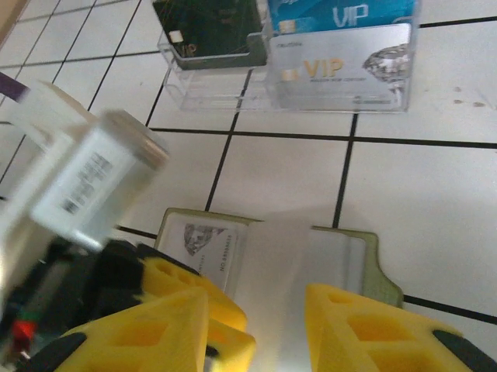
Looking at the gripper, you'd find the credit card at pixel (203, 242) off to the left in this shot.
The olive-green card holder at pixel (373, 280) is, relative to the gripper in this image, on the right.
